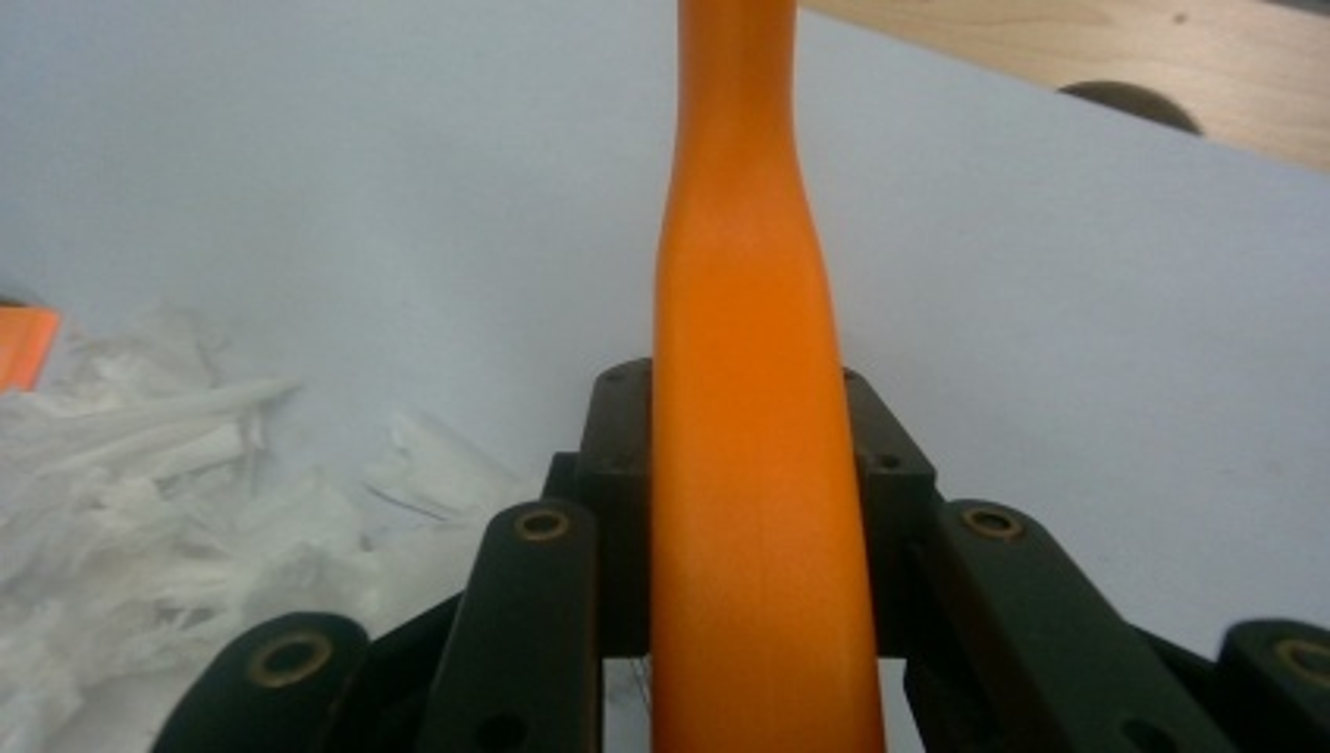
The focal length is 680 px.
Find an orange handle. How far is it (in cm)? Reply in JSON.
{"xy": [763, 666], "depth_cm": 6.6}
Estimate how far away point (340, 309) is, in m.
0.18
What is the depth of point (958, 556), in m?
0.07
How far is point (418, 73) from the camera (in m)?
0.22
